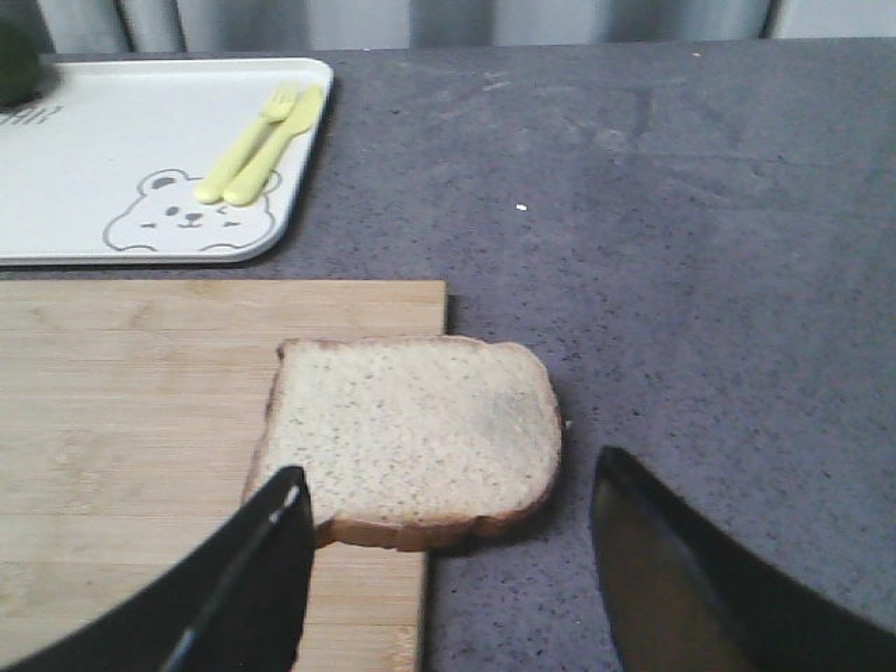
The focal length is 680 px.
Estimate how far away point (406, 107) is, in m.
0.584
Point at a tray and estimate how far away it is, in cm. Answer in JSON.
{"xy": [107, 157], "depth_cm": 54.1}
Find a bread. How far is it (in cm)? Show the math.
Pixel: (424, 440)
Endpoints: (259, 443), (559, 443)
Apparent size = 559 - 259 = 300 px
True size ~ 13.5 cm
Distance = focal length * true size / apparent size = 680 * 13.5 / 300 = 30.6 cm
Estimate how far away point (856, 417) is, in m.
0.345
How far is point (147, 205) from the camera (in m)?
0.494
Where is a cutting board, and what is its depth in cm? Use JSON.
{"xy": [135, 381], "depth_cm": 36.2}
